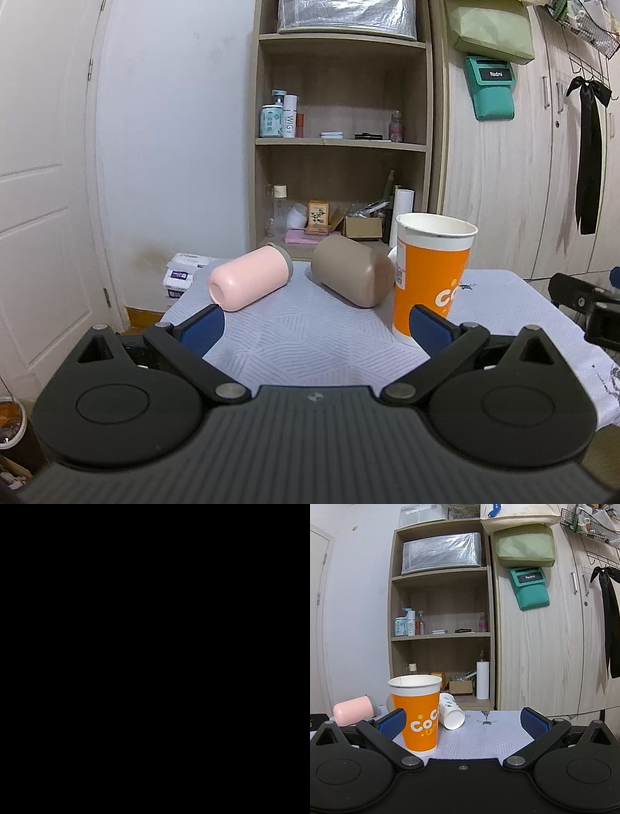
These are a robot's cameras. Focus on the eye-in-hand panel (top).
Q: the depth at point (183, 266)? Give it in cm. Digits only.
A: 94.8
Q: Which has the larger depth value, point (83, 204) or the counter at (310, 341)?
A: point (83, 204)
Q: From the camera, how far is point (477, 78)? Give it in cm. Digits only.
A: 54.9
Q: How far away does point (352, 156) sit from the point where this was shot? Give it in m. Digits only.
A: 1.002
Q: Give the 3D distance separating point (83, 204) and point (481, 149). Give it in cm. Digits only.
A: 155.1
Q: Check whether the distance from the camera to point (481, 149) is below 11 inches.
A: Nope
